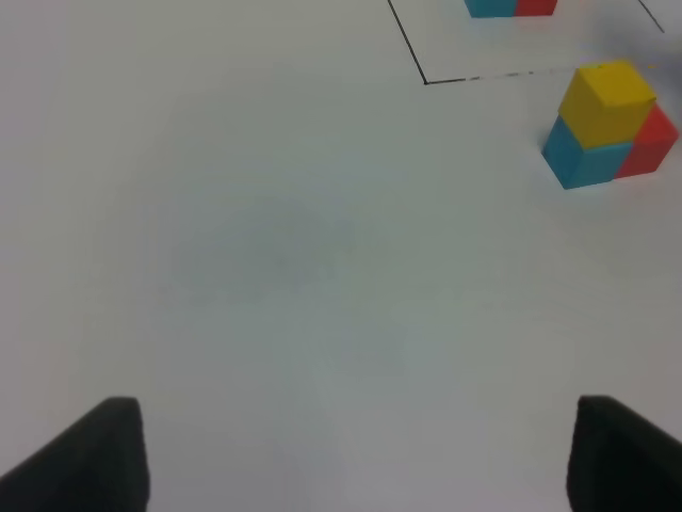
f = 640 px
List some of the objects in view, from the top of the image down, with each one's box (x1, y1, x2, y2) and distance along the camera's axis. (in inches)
1. yellow cube: [559, 61, 656, 149]; 16.1 in
2. red cube: [615, 105, 679, 178]; 17.8 in
3. blue cube: [542, 116, 633, 189]; 17.9 in

